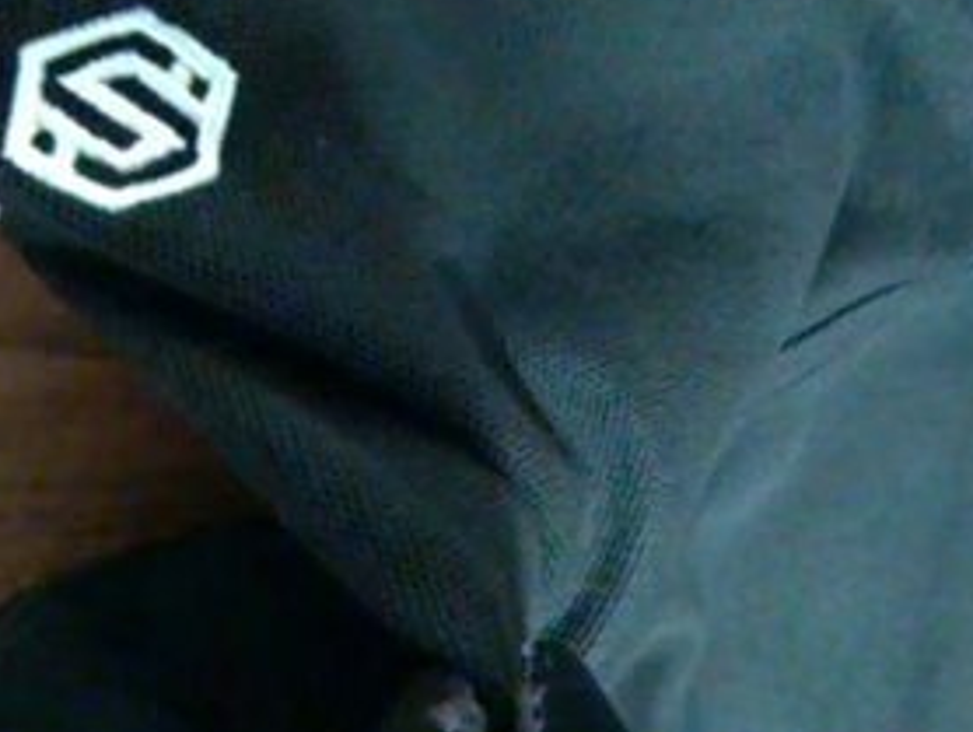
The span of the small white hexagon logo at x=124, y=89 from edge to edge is 0.8 inches.
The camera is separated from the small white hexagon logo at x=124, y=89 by 4.5 inches.
